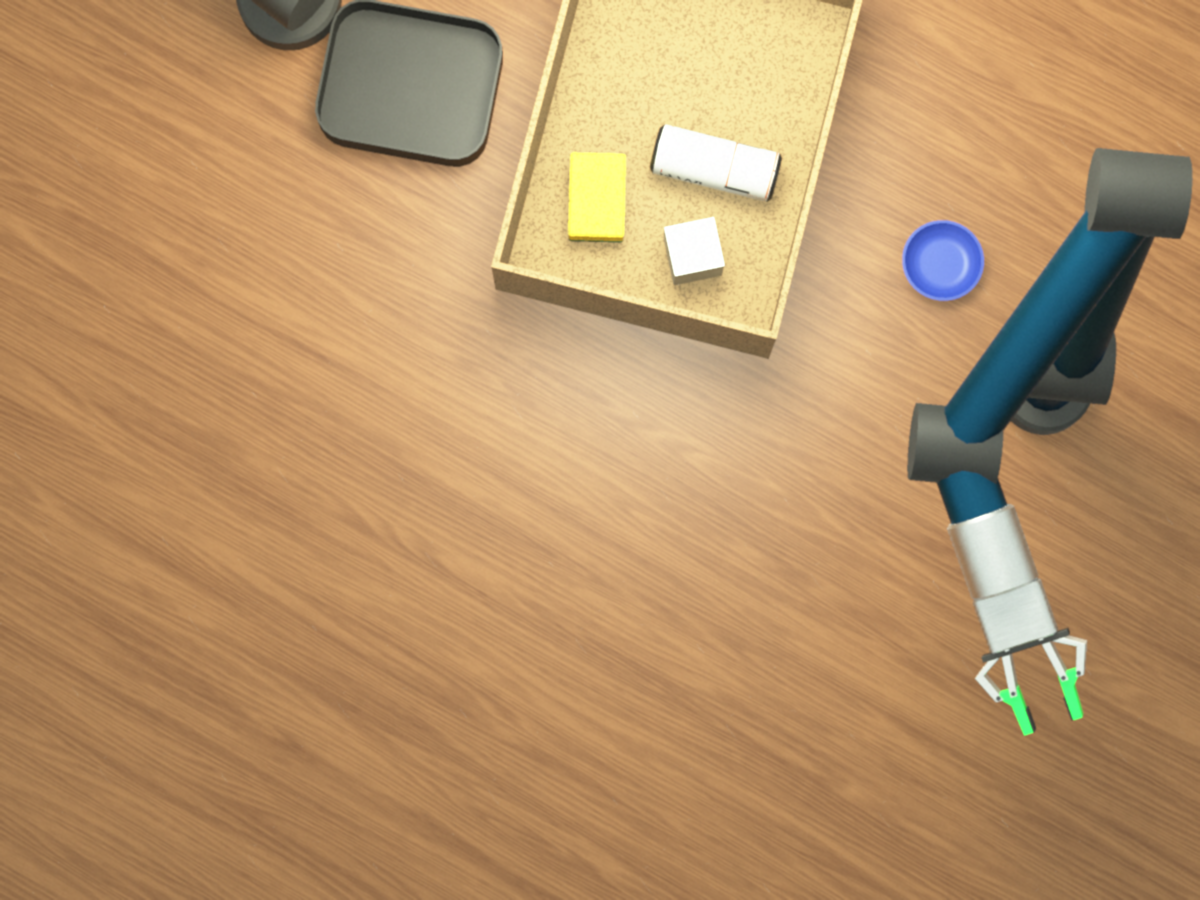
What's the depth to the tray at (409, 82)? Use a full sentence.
In this image, the depth of the tray at (409, 82) is roughly 293 cm.
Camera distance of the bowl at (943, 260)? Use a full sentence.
The bowl at (943, 260) has a depth from the camera of 290 cm.
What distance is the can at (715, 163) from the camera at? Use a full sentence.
From where the picture was taken, the can at (715, 163) is about 286 cm away.
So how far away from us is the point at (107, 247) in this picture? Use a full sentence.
The estimated depth of the point at (107, 247) from the camera is 291 cm.
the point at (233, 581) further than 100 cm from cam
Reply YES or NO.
YES.
